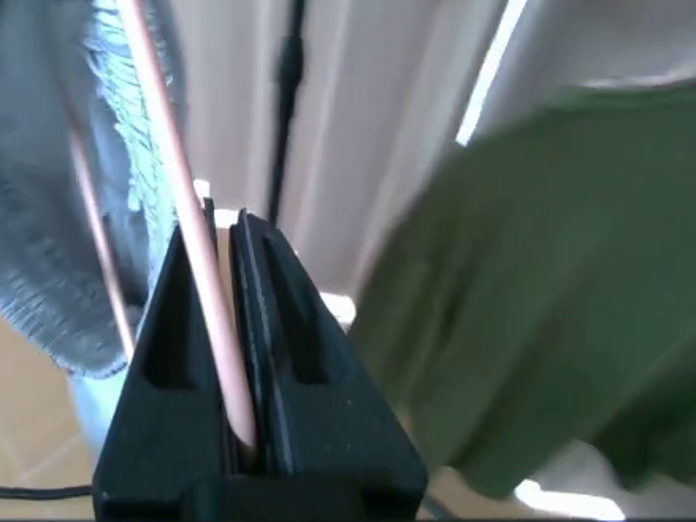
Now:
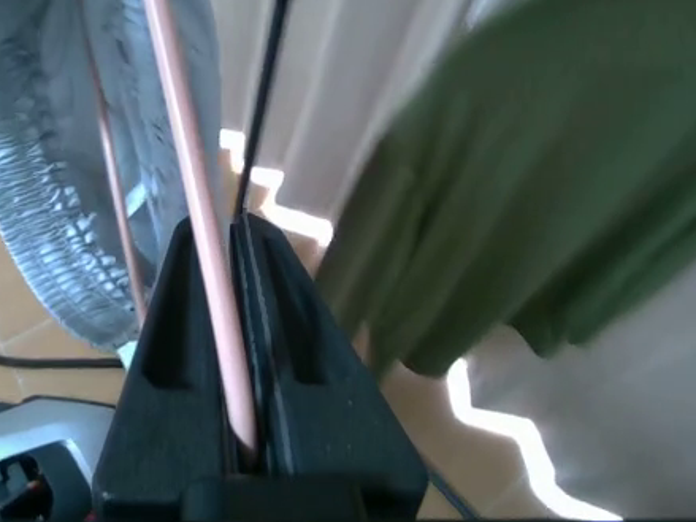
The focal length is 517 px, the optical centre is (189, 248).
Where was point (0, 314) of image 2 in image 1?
[20, 440]
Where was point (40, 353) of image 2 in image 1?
[66, 478]
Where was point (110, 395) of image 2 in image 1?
hidden
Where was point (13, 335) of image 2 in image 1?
[36, 462]
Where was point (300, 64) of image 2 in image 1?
[299, 156]
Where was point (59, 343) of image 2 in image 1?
[85, 464]
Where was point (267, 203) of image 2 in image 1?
hidden
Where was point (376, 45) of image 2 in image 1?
[377, 136]
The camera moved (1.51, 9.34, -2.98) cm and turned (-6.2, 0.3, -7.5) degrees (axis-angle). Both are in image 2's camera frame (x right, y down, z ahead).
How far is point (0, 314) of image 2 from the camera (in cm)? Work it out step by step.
In image 1: (20, 440)
Lens distortion: small
Without the rotation = (20, 440) rotated by (6.2, -0.3, 7.5) degrees = (3, 356)
Disparity in y = 356 - 314 = 42 px
Pixels from centre = 356 - 248 = 108 px
Depth = (focal length * move down - pixels from centre * move ahead) / disparity = (517 * 9.34 - 108 * (-2.98)) / 42 = (4828.78 - (-321.84)) / 42 = 5150.62 / 42 = 122.6 cm
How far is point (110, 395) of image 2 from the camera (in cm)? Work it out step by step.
In image 1: hidden, so can't triangulate
Depth by eye: about 109.1 cm
